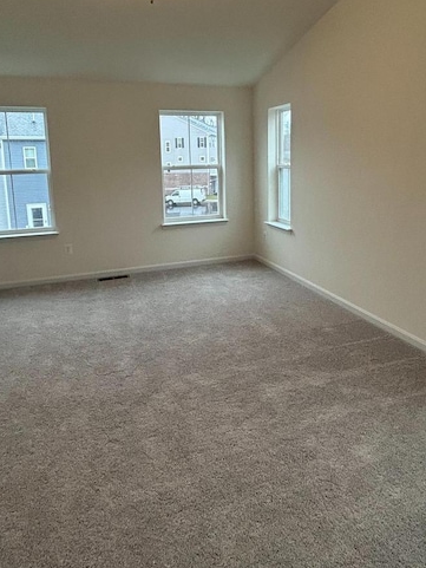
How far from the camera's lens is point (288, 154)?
4.75 meters

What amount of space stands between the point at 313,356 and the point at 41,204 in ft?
11.3

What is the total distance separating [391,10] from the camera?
272cm

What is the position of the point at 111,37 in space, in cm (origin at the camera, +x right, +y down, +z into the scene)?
(-93, -229, 355)

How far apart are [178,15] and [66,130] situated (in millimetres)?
1889

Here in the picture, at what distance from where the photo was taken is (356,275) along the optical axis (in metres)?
3.69

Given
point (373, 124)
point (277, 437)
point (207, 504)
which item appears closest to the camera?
point (207, 504)

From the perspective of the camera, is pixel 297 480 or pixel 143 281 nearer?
pixel 297 480

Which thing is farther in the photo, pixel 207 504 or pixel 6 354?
pixel 6 354

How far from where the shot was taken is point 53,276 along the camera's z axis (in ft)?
16.3

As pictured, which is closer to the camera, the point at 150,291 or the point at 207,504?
the point at 207,504

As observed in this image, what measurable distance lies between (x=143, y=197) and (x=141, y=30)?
1978mm

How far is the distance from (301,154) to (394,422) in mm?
2804

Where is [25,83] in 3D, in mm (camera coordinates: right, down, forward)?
(-1997, -2166, 4235)

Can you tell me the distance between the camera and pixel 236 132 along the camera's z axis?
514 centimetres

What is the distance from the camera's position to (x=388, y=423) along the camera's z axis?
2368mm

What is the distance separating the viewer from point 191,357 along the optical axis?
3.16 meters

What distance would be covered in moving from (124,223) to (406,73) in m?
3.45

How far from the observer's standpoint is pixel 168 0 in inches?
121

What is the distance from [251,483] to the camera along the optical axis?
6.62ft

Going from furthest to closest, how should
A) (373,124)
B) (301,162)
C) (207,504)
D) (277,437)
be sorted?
(301,162)
(373,124)
(277,437)
(207,504)

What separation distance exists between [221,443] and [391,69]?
2.77m

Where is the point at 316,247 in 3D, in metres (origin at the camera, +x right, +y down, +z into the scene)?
(1.07, -0.41, 4.24)
